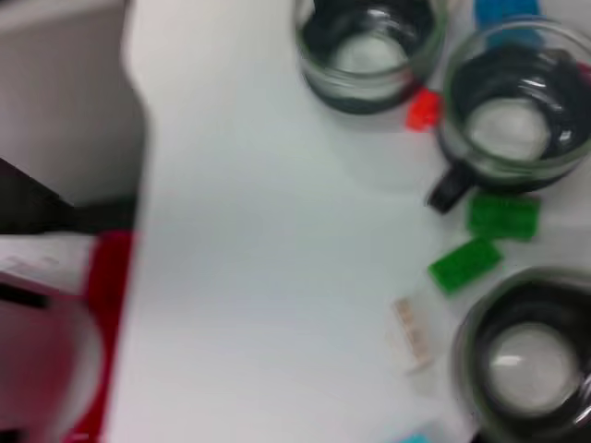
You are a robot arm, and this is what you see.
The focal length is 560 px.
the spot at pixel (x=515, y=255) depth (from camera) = 28.4 cm.
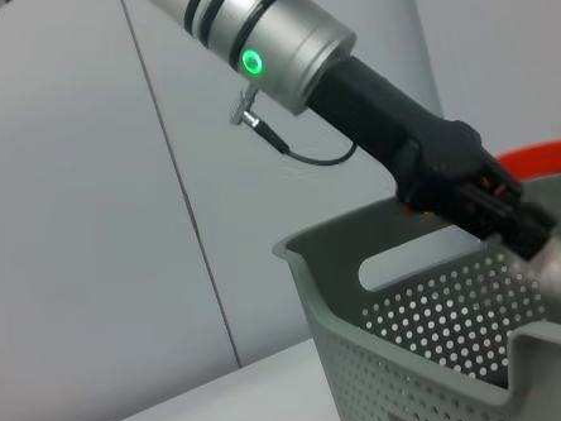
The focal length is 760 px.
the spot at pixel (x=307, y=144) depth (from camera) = 93.3 cm.
